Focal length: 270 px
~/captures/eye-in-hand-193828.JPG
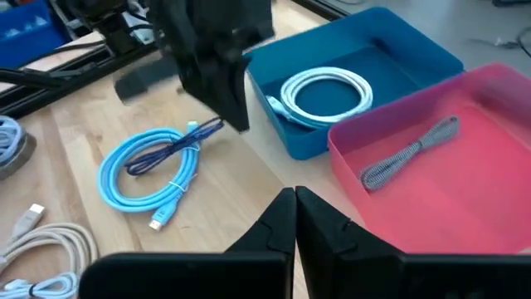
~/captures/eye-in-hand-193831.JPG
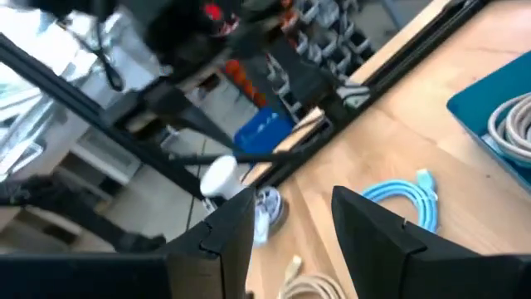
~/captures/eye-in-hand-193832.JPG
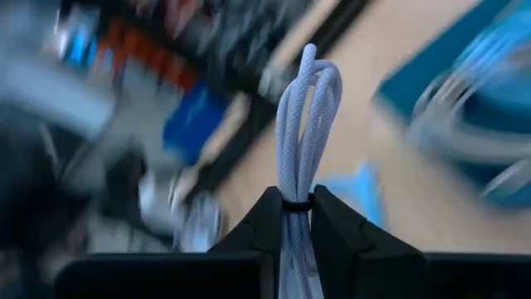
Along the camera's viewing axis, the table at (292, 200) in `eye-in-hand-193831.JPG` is 58.8 cm out.
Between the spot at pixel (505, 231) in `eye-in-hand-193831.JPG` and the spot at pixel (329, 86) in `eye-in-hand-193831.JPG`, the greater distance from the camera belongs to the spot at pixel (329, 86) in `eye-in-hand-193831.JPG`.
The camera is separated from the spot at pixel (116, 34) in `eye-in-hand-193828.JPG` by 50.3 cm.
